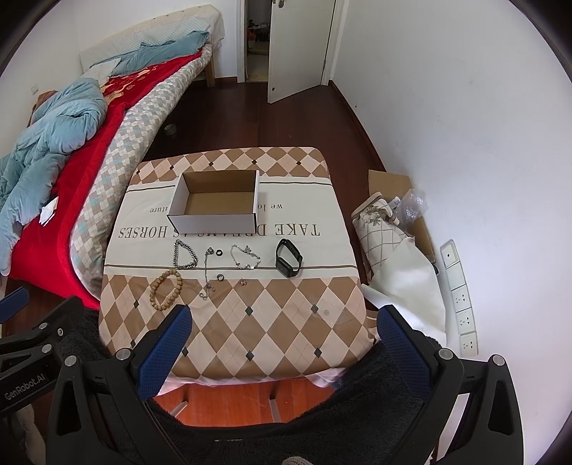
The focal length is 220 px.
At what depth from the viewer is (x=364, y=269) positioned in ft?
2.914

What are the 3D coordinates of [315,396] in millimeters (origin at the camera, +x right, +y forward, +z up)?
(115, 671, -568)

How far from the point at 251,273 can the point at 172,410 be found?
0.705 m

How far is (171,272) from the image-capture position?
0.400 metres

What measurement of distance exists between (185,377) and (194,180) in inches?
16.52

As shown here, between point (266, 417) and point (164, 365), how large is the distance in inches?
31.33

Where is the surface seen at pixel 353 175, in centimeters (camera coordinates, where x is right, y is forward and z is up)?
(41.0, 122.1, 40.3)

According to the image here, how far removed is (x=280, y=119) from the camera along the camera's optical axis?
4.750 feet

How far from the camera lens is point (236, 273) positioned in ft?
1.376

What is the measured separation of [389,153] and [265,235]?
1018 mm

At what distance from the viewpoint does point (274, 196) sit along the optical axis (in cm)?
51.5

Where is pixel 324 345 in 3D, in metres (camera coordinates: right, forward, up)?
(0.072, 0.366, -0.186)

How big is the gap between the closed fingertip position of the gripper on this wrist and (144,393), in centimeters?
9.3

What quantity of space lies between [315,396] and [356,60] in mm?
2122

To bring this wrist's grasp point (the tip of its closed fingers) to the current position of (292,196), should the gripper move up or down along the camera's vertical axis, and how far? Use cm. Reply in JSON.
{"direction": "up", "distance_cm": 14.6}

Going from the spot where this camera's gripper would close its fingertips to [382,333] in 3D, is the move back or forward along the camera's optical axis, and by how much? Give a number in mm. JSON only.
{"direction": "back", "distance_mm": 30}

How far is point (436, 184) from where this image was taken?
73.7cm

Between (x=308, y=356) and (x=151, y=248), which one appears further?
(x=151, y=248)

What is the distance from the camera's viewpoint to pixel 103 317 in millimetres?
339

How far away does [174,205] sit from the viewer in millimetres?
416

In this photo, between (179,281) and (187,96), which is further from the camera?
(187,96)

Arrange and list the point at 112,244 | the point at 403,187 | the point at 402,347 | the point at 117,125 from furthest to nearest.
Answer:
the point at 403,187, the point at 117,125, the point at 112,244, the point at 402,347

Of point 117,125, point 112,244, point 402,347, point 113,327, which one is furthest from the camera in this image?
point 117,125

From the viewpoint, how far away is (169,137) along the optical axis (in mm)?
1302

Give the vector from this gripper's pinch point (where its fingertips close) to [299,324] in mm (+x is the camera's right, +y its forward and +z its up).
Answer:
(26, 253, -111)

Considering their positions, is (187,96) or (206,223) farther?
(187,96)

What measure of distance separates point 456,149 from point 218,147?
1.283 meters
